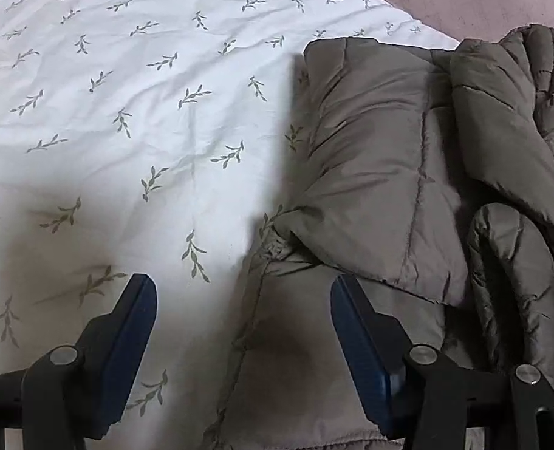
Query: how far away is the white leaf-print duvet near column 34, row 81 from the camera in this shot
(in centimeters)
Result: 21.6
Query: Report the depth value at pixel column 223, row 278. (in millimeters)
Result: 192
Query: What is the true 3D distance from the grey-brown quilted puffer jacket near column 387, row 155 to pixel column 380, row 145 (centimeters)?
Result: 0.7
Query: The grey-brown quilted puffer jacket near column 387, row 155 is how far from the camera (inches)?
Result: 7.5
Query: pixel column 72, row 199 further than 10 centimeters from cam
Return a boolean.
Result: true
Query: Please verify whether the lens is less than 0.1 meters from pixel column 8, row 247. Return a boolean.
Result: false
